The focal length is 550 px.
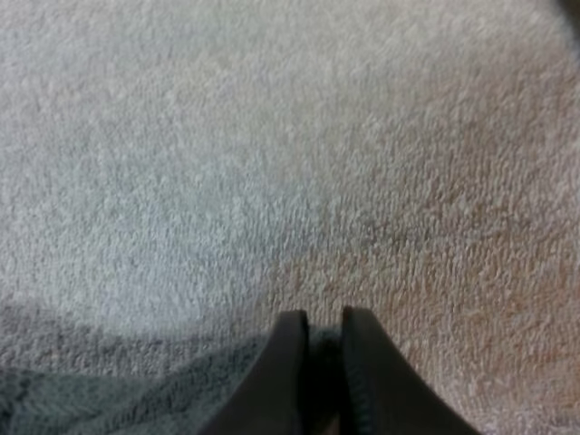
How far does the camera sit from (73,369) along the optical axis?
0.25m

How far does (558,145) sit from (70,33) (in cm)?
23.0

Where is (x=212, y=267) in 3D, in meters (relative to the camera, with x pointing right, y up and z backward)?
(-0.037, -0.018, -0.243)

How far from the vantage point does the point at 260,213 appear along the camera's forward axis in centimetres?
24.2

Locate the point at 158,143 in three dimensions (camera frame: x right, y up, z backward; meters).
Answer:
(-0.064, 0.038, -0.257)

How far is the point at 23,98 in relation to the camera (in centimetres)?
27.6

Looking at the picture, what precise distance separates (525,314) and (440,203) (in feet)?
0.17

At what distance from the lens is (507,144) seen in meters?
0.22

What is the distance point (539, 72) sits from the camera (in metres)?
0.22

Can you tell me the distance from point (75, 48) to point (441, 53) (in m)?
0.17

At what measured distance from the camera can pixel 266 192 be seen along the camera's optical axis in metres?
0.24

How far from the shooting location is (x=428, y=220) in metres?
0.23

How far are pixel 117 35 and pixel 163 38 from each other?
24mm

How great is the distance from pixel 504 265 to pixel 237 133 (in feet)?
0.41

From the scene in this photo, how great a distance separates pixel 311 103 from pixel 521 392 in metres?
0.14

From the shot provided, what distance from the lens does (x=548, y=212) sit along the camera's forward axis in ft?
0.71

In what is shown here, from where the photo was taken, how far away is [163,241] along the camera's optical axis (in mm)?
250

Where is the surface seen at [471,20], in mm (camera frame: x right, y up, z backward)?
(73, 86, -233)
